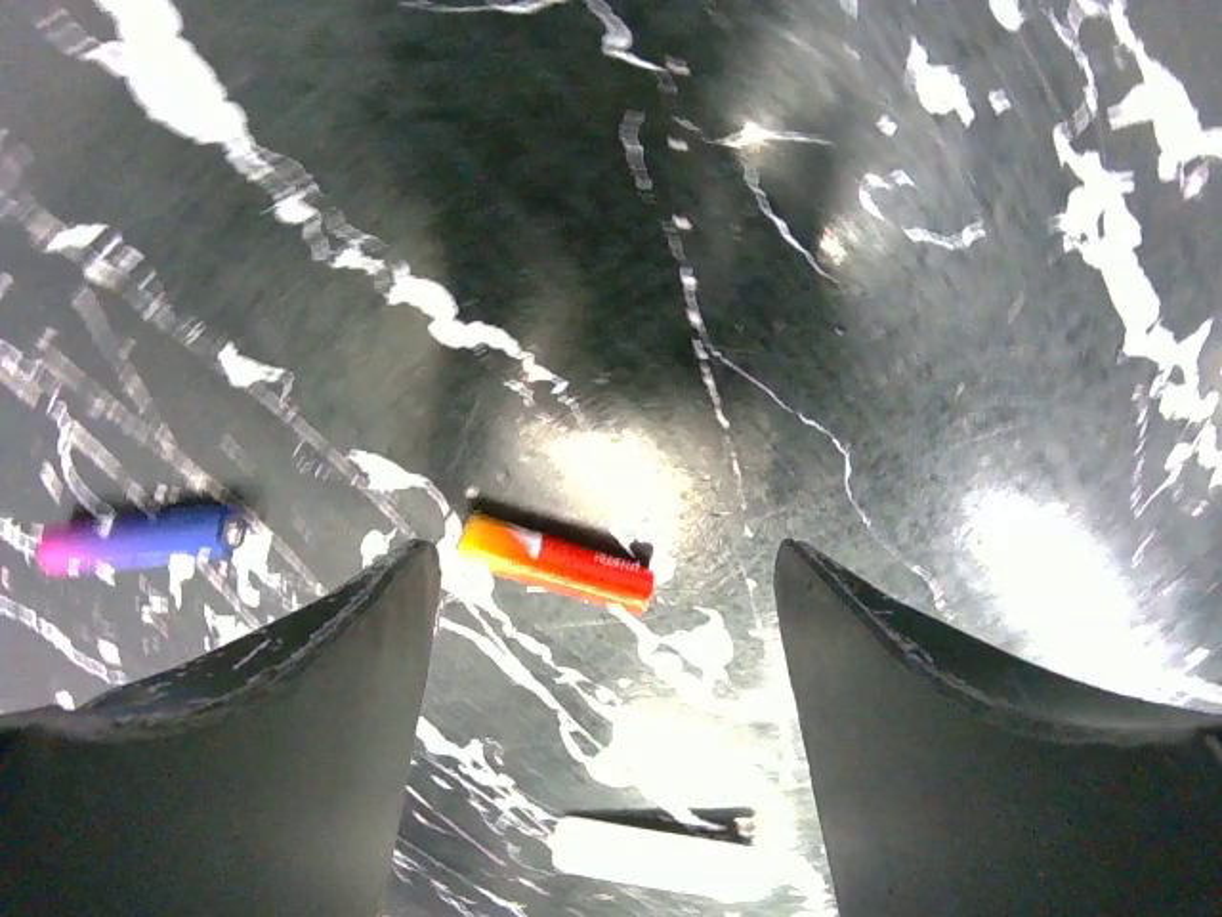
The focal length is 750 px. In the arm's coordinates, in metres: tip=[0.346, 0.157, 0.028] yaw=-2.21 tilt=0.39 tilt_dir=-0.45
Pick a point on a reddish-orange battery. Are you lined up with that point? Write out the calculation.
Reddish-orange battery: at (524, 554)
Spot straight below the gripper: (616, 519)
Gap right in the image ≈ -0.019 m
Gap up in the image ≈ -0.004 m
Image right, in the arm's axes = (cos(yaw), sin(yaw)) = (cos(-2.21), sin(-2.21)) = (-0.597, -0.803)
Image up, in the arm's axes = (-sin(yaw), cos(yaw)) = (0.803, -0.597)
Move = gap right * image right + gap up * image up = -0.019 * (-0.597, -0.803) + (-0.004) * (0.803, -0.597) = (0.008, 0.018) m
Target = tip + move = (0.346, 0.157) + (0.008, 0.018) = (0.354, 0.175) m
Length of the move = sqrt(0.008^2 + 0.018^2) = 0.01970 m
Lined up (within 0.02 m)? 0.01970 < 0.02, so yes
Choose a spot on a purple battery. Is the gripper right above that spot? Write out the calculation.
Purple battery: at (201, 530)
Spot straight below the gripper: (616, 519)
Gap right in the image ≈ -0.088 m
Gap up in the image ≈ 0.002 m
Image right, in the arm's axes = (cos(yaw), sin(yaw)) = (cos(-2.21), sin(-2.21)) = (-0.597, -0.803)
Image up, in the arm's axes = (-sin(yaw), cos(yaw)) = (0.803, -0.597)
Move = gap right * image right + gap up * image up = -0.088 * (-0.597, -0.803) + 0.002 * (0.803, -0.597) = (0.054, 0.069) m
Target = tip + move = (0.346, 0.157) + (0.054, 0.069) = (0.400, 0.226) m
Length of the move = sqrt(0.054^2 + 0.069^2) = 0.088 m
Lined up (within 0.02 m)? 0.088 >= 0.02, so no
